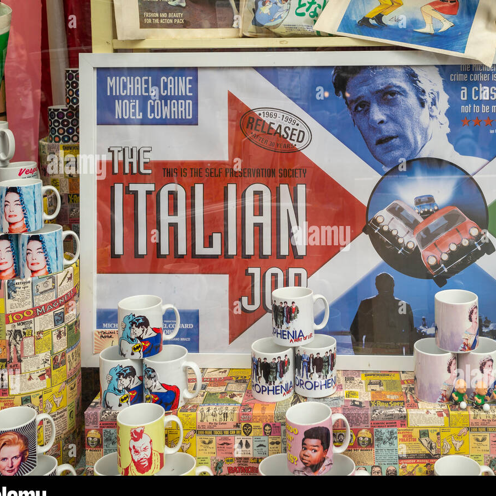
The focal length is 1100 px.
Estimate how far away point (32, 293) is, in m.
1.787
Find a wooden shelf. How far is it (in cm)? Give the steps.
Pixel: (244, 43)
Endpoints: (112, 45), (389, 45)
Span in pixels = 389 - 112 = 277 px
Real span: about 46.8 cm
Distance = focal length * real span / span in pixels = 1100 * 46.8 / 277 = 185.8 cm
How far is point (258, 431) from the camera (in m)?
1.757
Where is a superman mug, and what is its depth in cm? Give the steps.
Pixel: (143, 326)
Endpoints: (134, 358), (151, 295)
Span in pixels = sqrt((151 - 134)^2 + (358 - 295)^2) = 65 px
Real span: about 10.7 cm
Distance = focal length * real span / span in pixels = 1100 * 10.7 / 65 = 181.1 cm
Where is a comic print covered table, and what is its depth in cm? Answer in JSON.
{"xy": [356, 397], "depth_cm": 180.6}
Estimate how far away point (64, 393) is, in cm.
184.6
